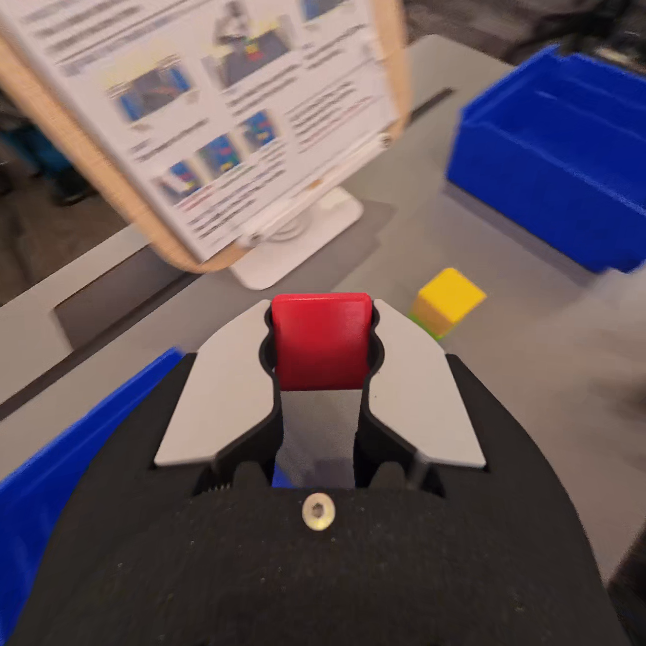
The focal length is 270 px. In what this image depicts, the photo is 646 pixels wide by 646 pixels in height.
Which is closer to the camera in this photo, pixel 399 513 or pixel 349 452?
pixel 399 513

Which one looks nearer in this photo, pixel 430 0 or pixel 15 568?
pixel 15 568

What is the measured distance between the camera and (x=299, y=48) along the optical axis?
24.4 centimetres

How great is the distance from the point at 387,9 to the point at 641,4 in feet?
9.75

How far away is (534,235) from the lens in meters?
0.40

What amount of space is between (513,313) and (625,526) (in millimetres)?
239

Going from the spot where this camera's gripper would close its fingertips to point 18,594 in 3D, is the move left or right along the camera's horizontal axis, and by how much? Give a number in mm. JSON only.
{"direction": "left", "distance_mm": 245}

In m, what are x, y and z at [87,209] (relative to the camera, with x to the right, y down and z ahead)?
(-1.282, -0.618, 1.479)

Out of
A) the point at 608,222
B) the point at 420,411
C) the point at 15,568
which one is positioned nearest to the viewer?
the point at 420,411

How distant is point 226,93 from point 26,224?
2.00 metres

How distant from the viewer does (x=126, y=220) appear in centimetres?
143.7

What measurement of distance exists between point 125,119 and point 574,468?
0.53 meters

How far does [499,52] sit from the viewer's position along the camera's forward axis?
1.70 m

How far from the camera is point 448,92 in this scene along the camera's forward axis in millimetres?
537

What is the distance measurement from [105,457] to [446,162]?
57.7cm

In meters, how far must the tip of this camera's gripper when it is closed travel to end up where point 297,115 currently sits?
0.23

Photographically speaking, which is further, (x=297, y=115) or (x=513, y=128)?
(x=513, y=128)

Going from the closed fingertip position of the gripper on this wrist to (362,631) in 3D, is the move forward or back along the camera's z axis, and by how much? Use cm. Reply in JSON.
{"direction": "back", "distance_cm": 10.6}

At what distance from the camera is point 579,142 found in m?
0.44

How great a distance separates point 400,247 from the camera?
41.4 cm

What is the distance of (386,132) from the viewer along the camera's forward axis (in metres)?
0.33

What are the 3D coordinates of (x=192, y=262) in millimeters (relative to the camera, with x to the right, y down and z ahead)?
(-127, -59, 264)

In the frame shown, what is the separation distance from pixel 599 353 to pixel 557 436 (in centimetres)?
12.3

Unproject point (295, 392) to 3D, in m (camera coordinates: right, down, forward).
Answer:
(-0.035, 0.089, 0.345)

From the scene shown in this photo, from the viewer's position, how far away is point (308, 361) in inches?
4.48

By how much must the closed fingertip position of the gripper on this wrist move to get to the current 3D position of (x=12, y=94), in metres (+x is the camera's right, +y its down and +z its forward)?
(-0.196, -0.136, 0.029)

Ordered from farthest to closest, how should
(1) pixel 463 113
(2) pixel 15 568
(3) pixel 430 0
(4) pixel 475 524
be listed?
(3) pixel 430 0, (1) pixel 463 113, (2) pixel 15 568, (4) pixel 475 524
